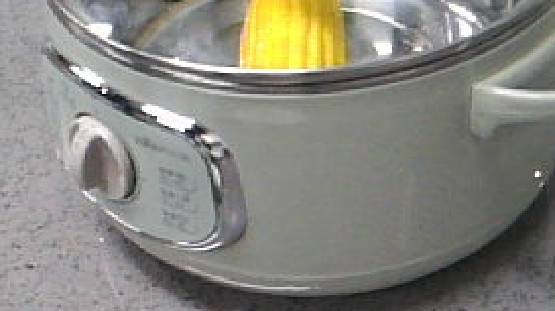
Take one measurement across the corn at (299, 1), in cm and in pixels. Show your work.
Actual size ≈ 4.2 cm
Opposite edges: (251, 1), (338, 1)
Size in pixels = 338 - 251 = 87 px
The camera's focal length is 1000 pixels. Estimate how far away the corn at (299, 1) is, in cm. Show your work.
Distance from the camera = focal length · actual size / size in pixels = 1000 · 4.2 / 87 = 48.3 cm
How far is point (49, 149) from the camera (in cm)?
55.8
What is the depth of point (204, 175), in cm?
38.8
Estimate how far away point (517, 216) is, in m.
0.447
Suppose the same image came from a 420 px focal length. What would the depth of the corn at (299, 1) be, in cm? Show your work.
Distance from the camera = focal length · actual size / size in pixels = 420 · 4.2 / 87 = 20.3 cm
